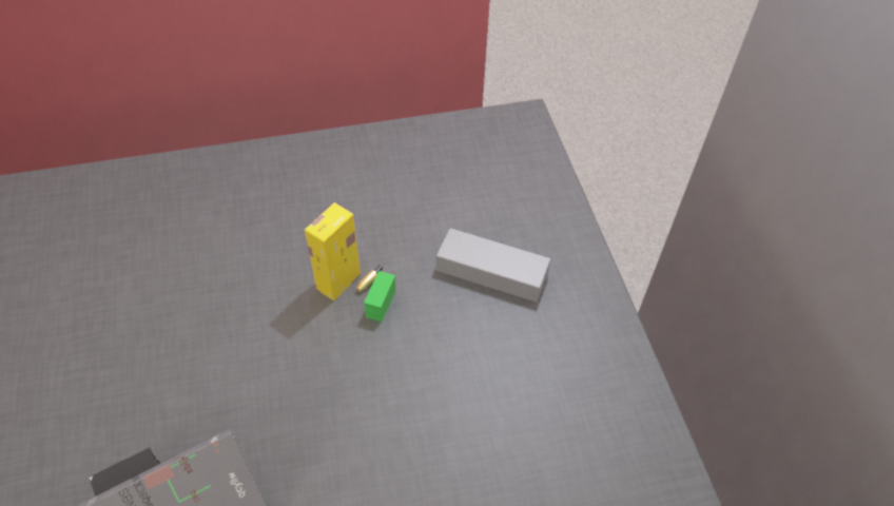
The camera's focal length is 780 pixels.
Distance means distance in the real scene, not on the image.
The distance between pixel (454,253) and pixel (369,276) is 9 cm.
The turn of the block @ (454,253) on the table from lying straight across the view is 21 deg.
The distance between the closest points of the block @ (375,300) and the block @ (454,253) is 5 cm.
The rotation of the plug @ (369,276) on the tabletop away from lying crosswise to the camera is 54 deg.
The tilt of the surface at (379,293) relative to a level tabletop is 1 deg.
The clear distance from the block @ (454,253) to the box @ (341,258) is 8 cm.
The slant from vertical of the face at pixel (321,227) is 90 deg.
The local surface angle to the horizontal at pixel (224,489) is 50 deg.
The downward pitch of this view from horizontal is 53 deg.
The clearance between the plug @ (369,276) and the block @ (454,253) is 5 cm.
